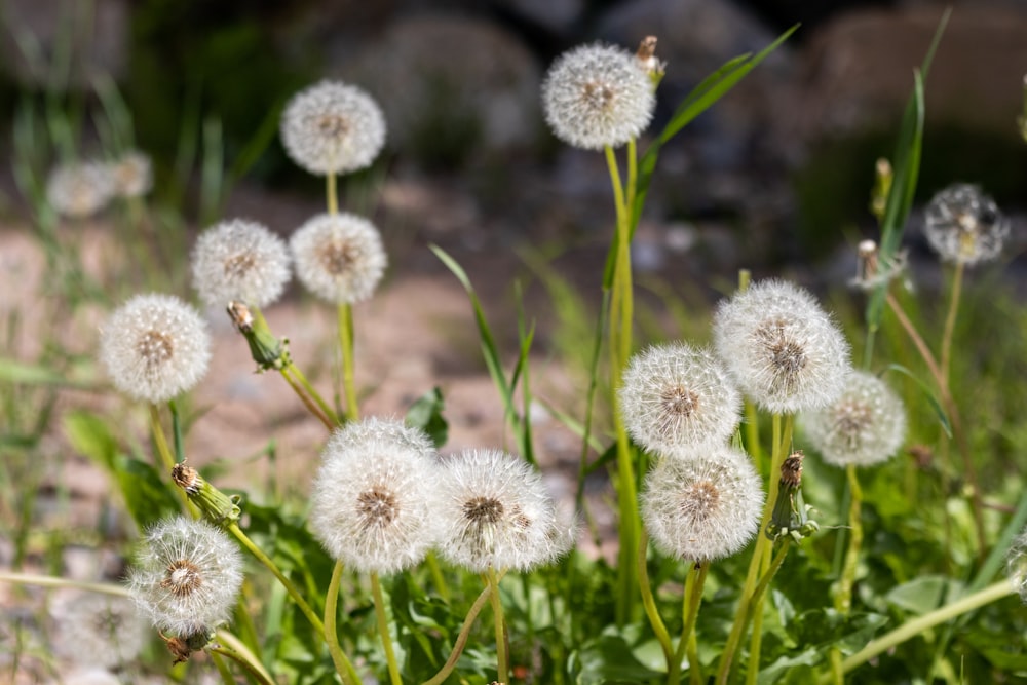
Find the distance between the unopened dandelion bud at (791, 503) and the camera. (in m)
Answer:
Roughly 0.525 metres from the viewpoint.
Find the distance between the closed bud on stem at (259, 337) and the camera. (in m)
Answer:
Roughly 0.584 metres from the viewpoint.
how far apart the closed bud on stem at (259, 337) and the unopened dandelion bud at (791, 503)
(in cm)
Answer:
Around 18.7 centimetres, point to point.
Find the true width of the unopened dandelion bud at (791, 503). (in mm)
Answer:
Around 11 millimetres across.
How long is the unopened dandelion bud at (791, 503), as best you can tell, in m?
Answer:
close to 0.026 metres
